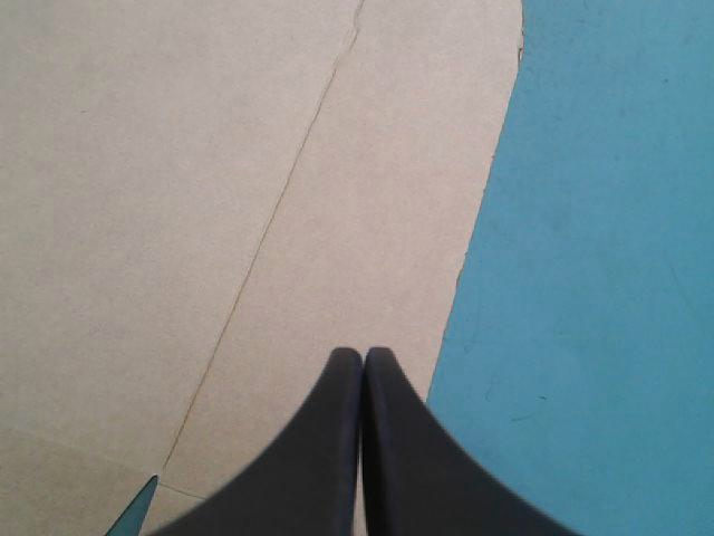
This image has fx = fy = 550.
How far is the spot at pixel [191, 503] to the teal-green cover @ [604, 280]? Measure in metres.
roughly 0.228m
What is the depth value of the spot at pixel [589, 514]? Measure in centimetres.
roughly 25.6cm
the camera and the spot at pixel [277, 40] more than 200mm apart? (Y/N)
Y
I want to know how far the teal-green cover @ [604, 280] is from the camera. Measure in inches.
roughly 11.6in
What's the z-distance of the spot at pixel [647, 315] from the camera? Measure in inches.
roughly 11.6in
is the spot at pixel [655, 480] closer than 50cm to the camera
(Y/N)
Y
